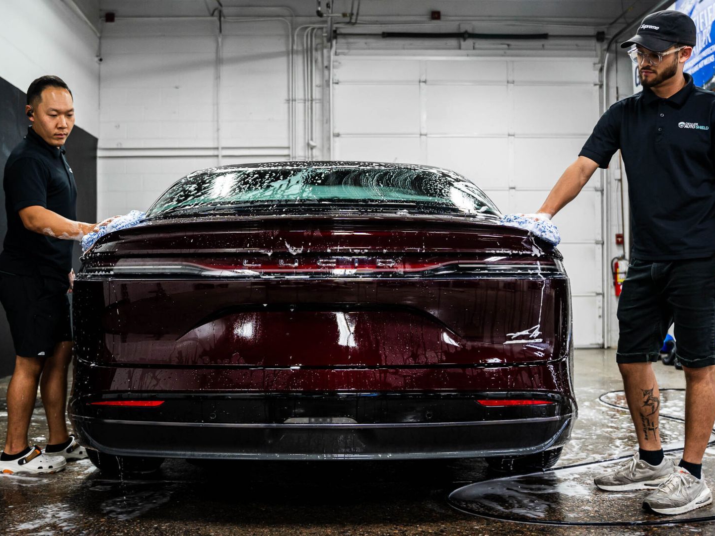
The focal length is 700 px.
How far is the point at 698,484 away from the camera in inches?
97.0

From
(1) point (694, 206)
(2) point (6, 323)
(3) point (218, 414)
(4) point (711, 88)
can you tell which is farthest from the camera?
(4) point (711, 88)

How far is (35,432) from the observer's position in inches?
146

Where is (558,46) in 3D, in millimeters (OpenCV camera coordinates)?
(2691, -2972, 9527)

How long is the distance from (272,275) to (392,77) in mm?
7738

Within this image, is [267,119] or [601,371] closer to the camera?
[601,371]

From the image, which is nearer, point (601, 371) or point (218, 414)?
point (218, 414)

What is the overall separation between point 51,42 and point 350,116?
12.2ft

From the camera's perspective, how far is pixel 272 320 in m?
1.93

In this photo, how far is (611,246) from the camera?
9.52 meters

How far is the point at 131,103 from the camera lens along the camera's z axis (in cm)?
905

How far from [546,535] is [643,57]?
1.69 meters

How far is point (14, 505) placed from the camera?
240cm

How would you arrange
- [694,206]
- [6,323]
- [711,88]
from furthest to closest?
[711,88]
[6,323]
[694,206]

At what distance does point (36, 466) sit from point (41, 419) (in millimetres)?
1410

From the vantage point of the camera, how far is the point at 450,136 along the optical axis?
364 inches

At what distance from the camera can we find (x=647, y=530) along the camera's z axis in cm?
222

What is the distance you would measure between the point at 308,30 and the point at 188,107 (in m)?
1.88

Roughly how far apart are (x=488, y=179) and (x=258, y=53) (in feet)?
11.3

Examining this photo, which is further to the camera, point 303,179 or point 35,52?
point 35,52

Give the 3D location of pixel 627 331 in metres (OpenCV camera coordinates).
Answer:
(1.01, 0.24, 2.67)

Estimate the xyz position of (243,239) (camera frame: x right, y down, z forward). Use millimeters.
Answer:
(-325, -80, 1978)

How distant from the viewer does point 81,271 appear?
83.9 inches
